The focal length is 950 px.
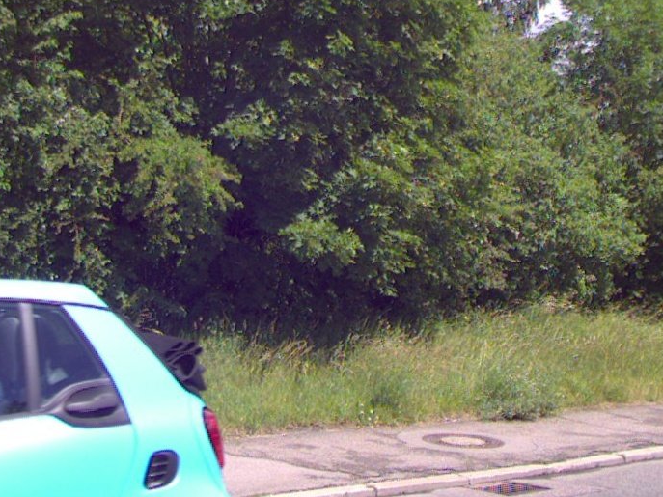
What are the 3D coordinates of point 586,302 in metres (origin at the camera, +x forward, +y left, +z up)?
(22.50, -5.66, -1.18)

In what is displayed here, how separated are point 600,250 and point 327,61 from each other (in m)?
8.01

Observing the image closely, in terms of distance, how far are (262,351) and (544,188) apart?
1498 cm

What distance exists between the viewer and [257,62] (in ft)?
43.9

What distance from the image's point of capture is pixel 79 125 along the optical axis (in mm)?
11919

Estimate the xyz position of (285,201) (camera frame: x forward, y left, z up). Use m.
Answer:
(13.76, 0.70, 0.65)

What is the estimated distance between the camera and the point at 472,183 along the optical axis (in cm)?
1447

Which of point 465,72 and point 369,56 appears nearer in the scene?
point 369,56

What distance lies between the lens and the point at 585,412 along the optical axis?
11468mm

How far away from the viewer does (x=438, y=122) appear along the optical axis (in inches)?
671

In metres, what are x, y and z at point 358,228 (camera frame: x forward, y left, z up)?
(13.26, -0.33, 0.27)

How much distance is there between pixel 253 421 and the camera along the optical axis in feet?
11.8

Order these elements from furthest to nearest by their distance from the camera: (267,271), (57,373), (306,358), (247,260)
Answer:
(267,271), (247,260), (306,358), (57,373)

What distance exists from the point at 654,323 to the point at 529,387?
307 inches

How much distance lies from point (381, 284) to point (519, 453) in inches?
323

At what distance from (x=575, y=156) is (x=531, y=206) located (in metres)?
1.68

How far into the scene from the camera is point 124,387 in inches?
153

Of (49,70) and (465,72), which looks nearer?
(49,70)

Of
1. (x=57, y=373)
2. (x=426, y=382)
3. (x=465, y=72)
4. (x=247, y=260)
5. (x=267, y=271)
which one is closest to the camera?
(x=57, y=373)

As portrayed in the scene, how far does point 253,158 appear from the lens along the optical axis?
1272 centimetres

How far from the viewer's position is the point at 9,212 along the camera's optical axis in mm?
12132

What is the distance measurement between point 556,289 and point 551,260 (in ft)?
6.54
